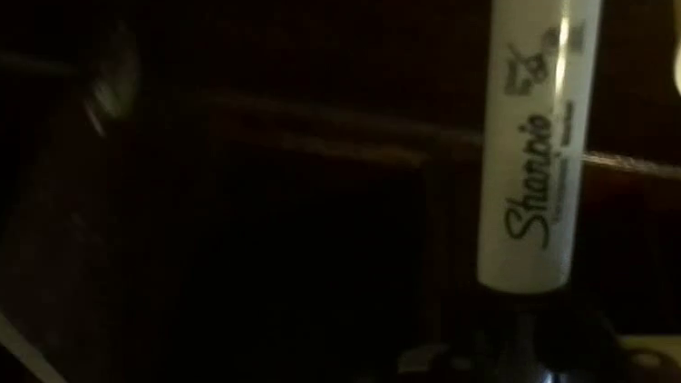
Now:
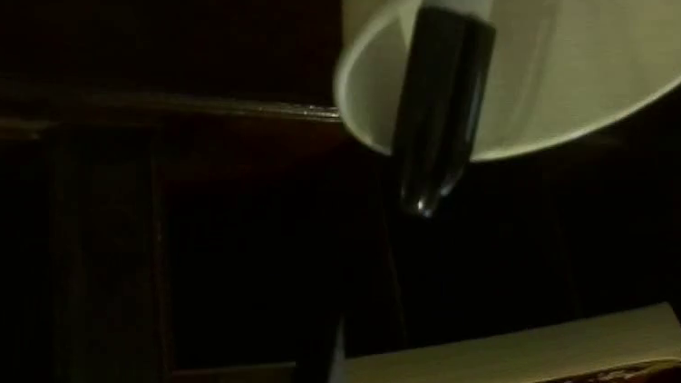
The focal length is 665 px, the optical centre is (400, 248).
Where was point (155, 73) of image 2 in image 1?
hidden
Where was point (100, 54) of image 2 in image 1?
[476, 104]
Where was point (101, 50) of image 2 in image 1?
[478, 101]
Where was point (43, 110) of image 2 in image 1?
[426, 146]
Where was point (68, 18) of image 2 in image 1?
[467, 78]
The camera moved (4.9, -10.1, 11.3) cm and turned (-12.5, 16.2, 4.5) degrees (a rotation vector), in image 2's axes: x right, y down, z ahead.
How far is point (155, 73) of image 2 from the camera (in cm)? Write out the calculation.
Same point in image 1: hidden, so can't triangulate
Estimated depth ≈ 30.7 cm
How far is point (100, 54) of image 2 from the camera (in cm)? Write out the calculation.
Same point in image 1: (476, 104)
Lens distortion: small
Without the rotation = (476, 104) rotated by (12.5, -16.2, -4.5) degrees = (266, -60)
Disparity in x = 266 - 100 = 166 px
Pixels from centre = 266 - 400 = -134 px
Depth = (focal length * move right - pixels from centre * move ahead) / disparity = (665 * 4.9 - (-134) * 11.3) / 166 = (3258.5 - (-1514.2)) / 166 = 4772.7 / 166 = 28.8 cm
